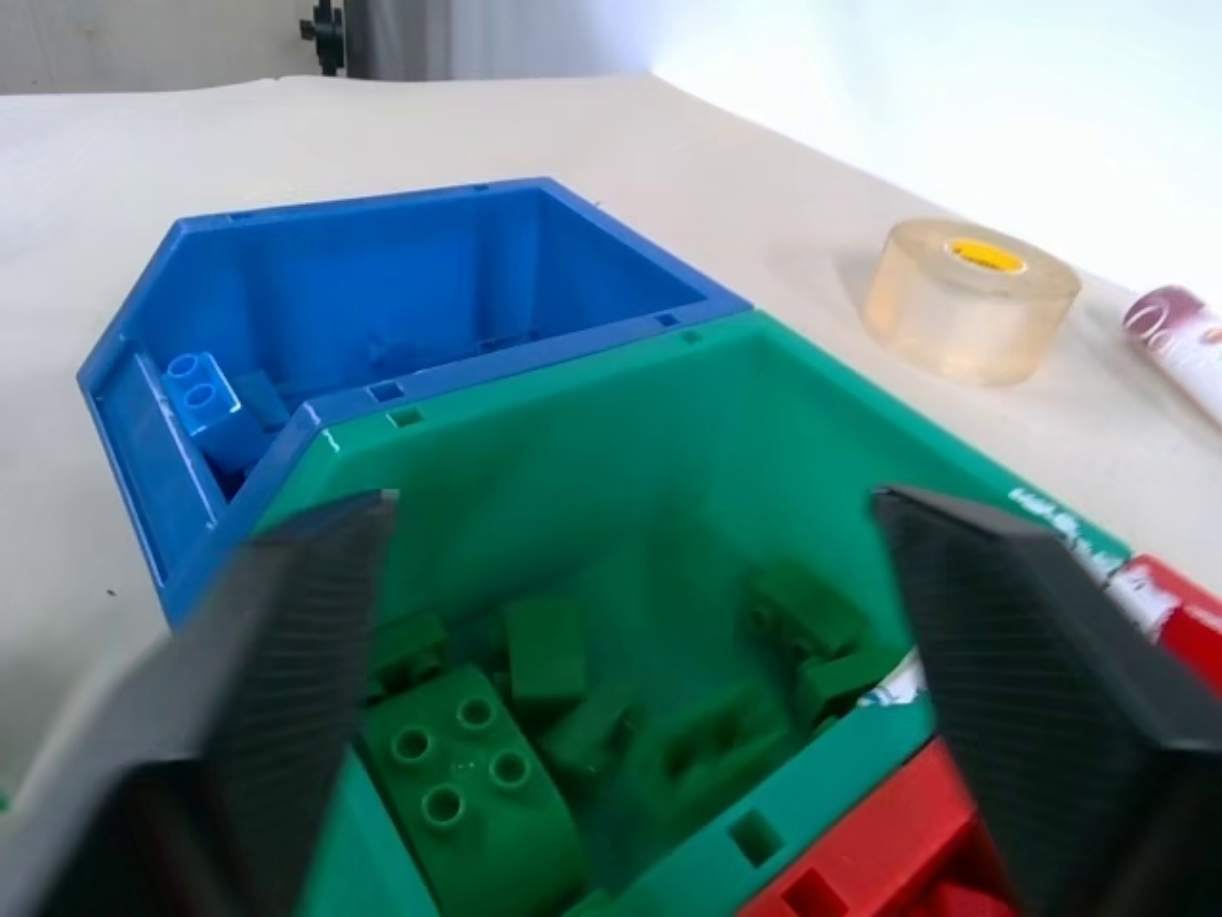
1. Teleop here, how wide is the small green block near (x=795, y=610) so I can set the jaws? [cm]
2.3
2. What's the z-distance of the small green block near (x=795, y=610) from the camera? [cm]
23.2
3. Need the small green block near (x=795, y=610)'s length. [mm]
37
